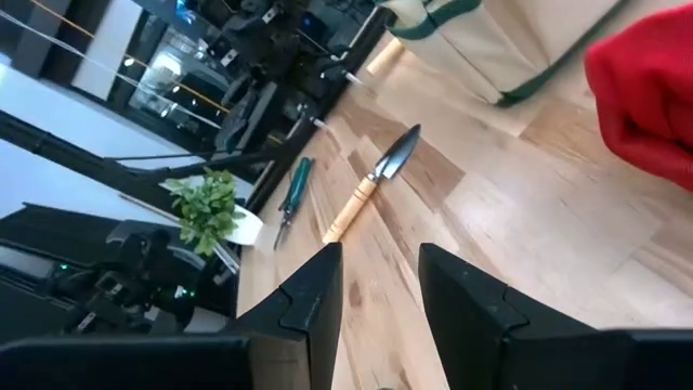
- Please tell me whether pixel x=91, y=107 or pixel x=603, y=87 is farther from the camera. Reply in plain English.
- The more distant is pixel x=91, y=107.
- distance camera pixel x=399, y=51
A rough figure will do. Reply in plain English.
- Depth: 54 centimetres.
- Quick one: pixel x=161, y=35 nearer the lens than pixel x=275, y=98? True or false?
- False
